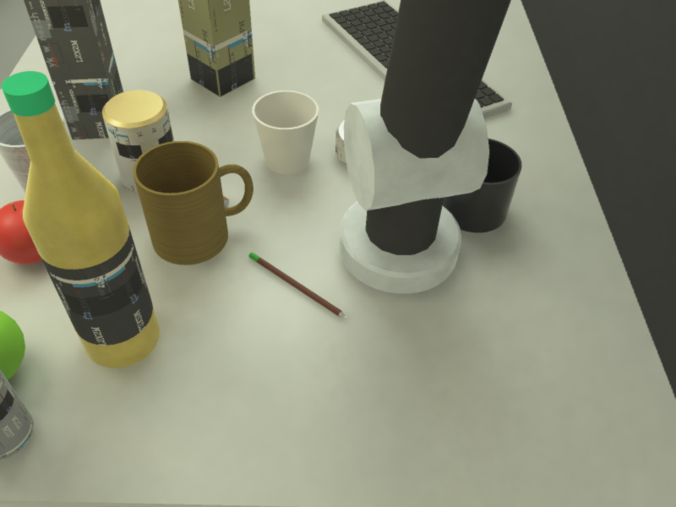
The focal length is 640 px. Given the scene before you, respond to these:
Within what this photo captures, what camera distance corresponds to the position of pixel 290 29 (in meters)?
1.091

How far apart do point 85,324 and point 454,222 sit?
1.340ft

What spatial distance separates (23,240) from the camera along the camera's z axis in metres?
0.675

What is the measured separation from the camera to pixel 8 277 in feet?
2.314

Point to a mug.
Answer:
[189, 213]

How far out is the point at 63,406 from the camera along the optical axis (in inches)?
23.70

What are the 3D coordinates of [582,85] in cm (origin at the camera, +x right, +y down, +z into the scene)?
(42.7, -29.3, 110.8)

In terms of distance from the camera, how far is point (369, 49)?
1.024 metres

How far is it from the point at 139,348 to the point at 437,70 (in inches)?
15.11

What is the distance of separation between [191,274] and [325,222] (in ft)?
0.569

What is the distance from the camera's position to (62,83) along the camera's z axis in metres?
0.806

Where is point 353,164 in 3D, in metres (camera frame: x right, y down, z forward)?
(0.016, -0.091, 0.650)

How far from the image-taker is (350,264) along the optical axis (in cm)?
71.0

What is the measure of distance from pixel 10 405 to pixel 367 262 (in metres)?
0.365

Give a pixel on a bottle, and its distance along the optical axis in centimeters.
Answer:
(81, 233), 49.6 centimeters

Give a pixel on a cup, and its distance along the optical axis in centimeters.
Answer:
[286, 142], 78.6 centimeters

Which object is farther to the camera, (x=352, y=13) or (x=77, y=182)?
(x=352, y=13)

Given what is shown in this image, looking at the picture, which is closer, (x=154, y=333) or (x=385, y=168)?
(x=385, y=168)

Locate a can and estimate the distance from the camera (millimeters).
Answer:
(135, 128), 723 millimeters

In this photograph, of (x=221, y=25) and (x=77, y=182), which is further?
(x=221, y=25)

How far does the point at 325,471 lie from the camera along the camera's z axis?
1.859ft
